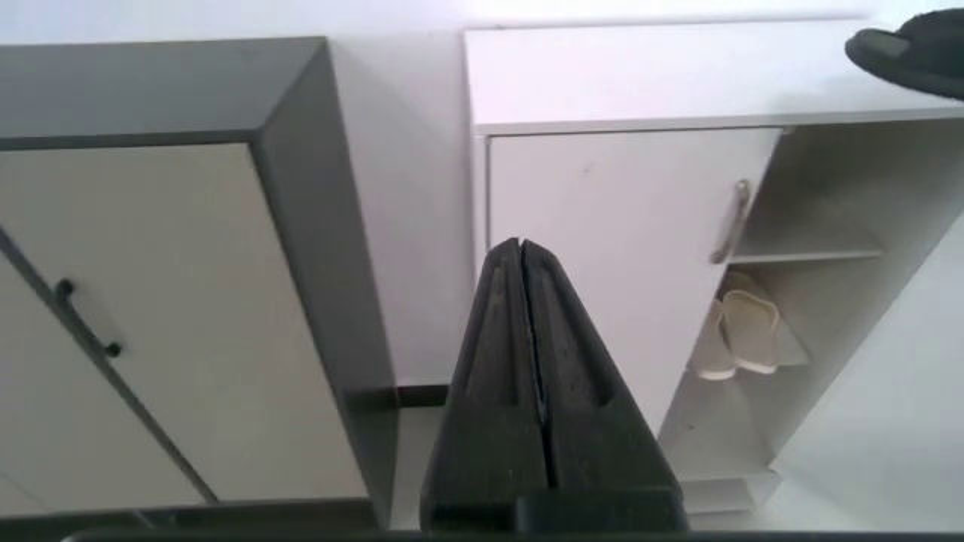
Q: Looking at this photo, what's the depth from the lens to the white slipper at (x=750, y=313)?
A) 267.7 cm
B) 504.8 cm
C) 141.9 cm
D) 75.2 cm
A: D
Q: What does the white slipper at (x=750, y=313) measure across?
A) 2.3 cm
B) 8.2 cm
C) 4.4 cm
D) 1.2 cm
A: B
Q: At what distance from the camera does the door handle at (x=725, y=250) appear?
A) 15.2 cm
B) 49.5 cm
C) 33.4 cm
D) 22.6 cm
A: B
